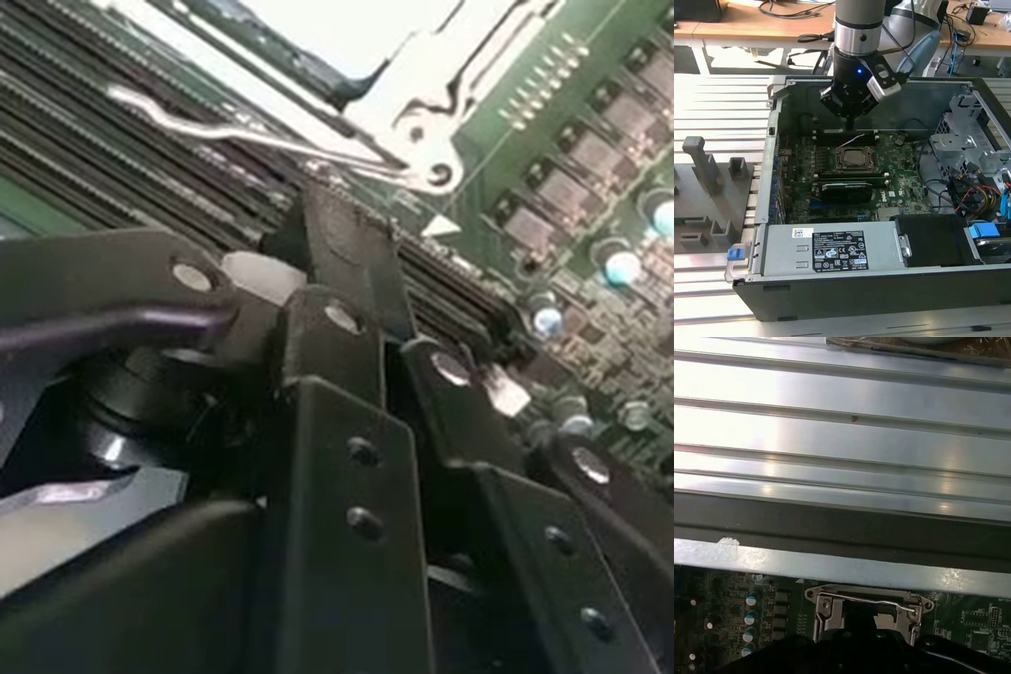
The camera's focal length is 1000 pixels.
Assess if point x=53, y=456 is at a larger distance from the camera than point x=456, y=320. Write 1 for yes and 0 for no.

0

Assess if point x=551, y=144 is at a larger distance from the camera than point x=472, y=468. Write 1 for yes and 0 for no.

1

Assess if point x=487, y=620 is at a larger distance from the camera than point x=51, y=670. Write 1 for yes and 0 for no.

1

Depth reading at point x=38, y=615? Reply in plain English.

The estimated depth of point x=38, y=615 from the camera is 6.9 centimetres.

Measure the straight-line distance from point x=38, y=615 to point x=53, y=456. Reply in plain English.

The vector from point x=38, y=615 to point x=53, y=456 has a length of 4.0 centimetres.

